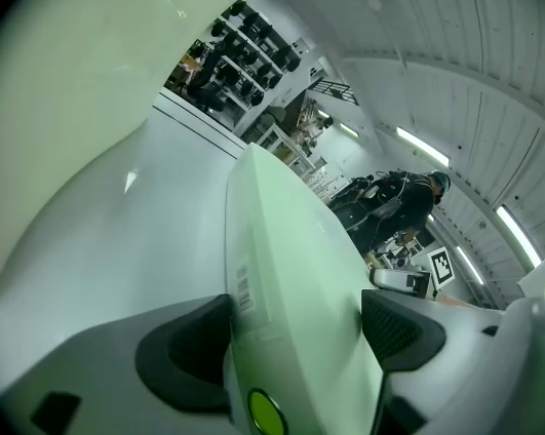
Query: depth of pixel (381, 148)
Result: 160.1 inches
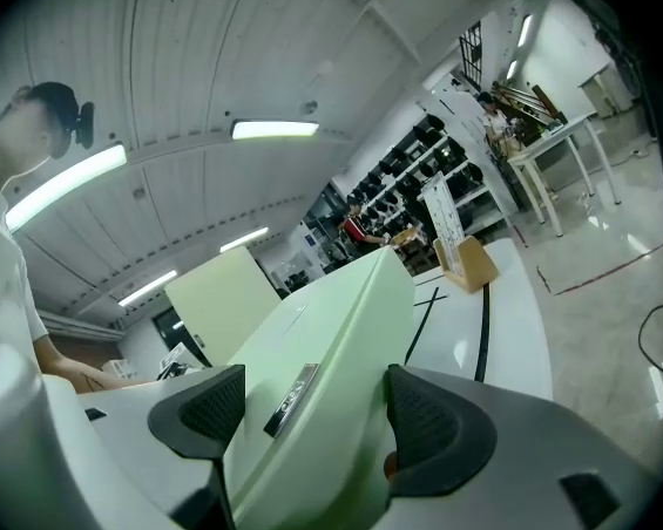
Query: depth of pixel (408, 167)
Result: 94.5 inches
